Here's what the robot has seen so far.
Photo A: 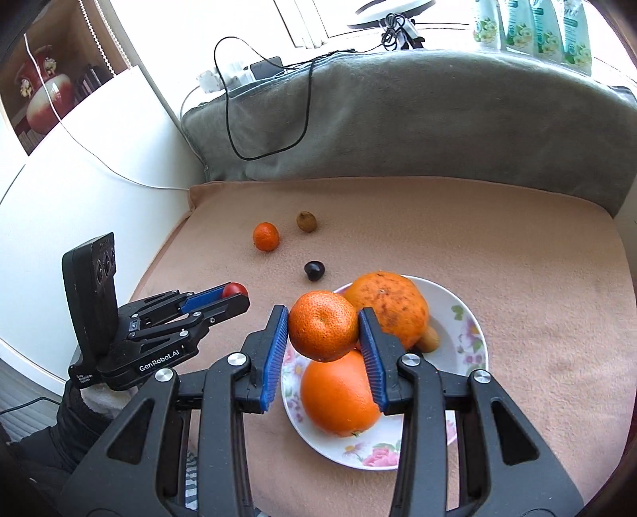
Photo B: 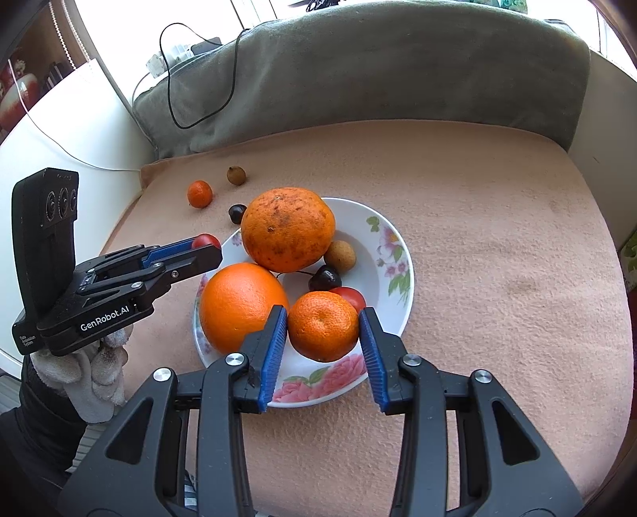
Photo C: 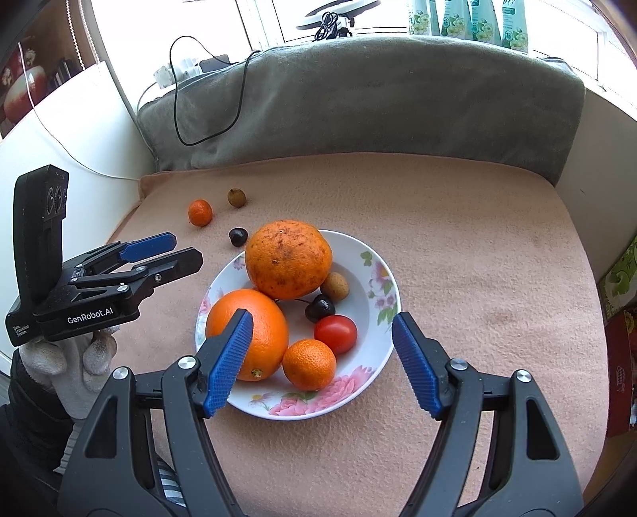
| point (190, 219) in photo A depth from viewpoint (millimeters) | 506 |
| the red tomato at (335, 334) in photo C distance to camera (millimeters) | 172 |
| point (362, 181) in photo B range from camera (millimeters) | 264 |
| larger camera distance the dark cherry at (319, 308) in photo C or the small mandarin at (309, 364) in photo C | dark cherry |
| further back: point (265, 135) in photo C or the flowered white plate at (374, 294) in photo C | point (265, 135) in photo C |
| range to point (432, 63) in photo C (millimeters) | 205 |
